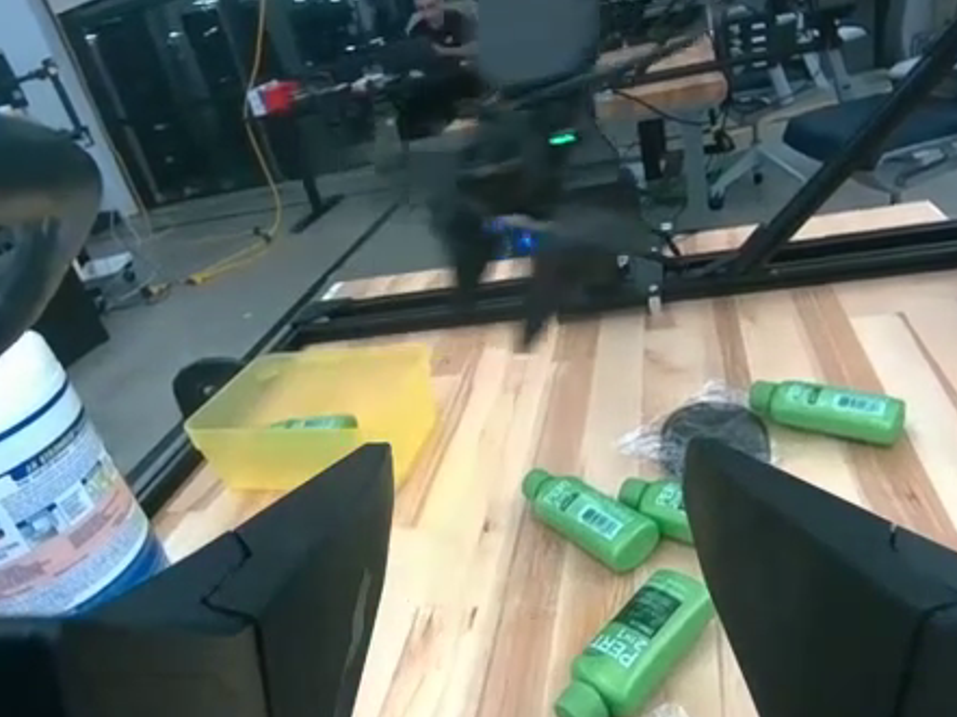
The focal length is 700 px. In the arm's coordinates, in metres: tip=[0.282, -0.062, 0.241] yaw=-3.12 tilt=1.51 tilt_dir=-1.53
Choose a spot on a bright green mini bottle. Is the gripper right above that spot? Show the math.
Bright green mini bottle: at (847, 412)
Where the gripper would land: below the picture
Offset right in the picture: about 0.193 m
Offset up in the picture: about 0.315 m
Picture right, in the arm's axes = (cos(yaw), sin(yaw)) = (cos(-3.12), sin(-3.12)) = (-1.000, -0.022)
Picture up, in the arm's axes = (-sin(yaw), cos(yaw)) = (0.022, -1.000)
Move = offset right * picture right + offset up * picture up = 0.193 * (-1.000, -0.022) + 0.315 * (0.022, -1.000) = (-0.186, -0.319) m
Goal = tip + move = (0.282, -0.062) + (-0.186, -0.319) = (0.096, -0.381) m
Length of the move = sqrt((-0.186)^2 + (-0.319)^2) = 0.369 m
Lined up (within 0.02 m)? 0.369 >= 0.02, so no
